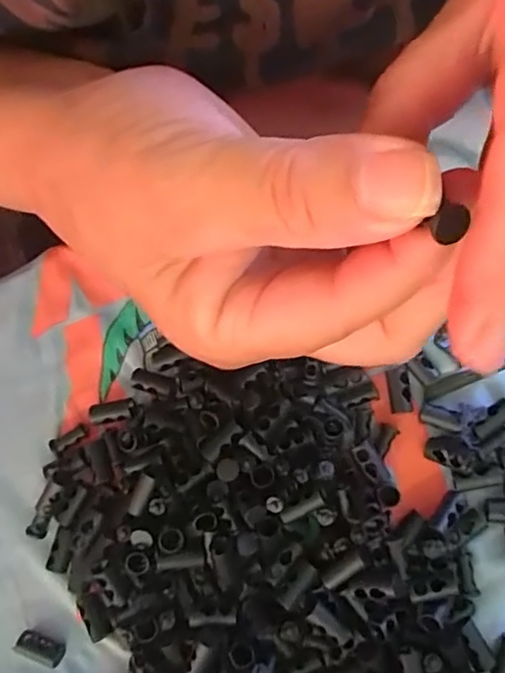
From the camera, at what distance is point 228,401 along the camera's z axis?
0.238 m

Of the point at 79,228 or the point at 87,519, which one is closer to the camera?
the point at 79,228

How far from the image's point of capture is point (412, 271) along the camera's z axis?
0.434ft

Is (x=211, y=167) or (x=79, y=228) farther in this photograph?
(x=79, y=228)

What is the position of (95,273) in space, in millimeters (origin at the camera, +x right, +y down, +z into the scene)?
(-69, -28, 277)

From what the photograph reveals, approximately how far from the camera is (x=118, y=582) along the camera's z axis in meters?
0.237

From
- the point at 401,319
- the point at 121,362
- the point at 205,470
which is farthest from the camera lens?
the point at 121,362

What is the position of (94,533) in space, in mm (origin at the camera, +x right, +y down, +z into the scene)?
(-62, 78, 243)

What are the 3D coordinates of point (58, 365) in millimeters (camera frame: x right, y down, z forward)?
(-84, 13, 273)

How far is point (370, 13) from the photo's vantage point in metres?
0.190

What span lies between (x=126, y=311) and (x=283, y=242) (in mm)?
150

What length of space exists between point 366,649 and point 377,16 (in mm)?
218

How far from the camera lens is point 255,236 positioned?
13.7 cm

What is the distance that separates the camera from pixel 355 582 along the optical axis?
22.0cm

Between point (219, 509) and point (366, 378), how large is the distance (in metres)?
0.076

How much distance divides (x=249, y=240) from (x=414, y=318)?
47 millimetres

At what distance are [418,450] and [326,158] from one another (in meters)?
0.150

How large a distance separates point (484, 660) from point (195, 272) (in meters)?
0.181

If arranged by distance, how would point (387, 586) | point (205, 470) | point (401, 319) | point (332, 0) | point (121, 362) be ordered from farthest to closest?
point (121, 362), point (205, 470), point (387, 586), point (332, 0), point (401, 319)

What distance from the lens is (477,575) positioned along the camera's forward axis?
224 mm

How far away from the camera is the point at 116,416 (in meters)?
0.259

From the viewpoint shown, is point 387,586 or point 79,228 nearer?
point 79,228

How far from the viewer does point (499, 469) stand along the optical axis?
0.742ft
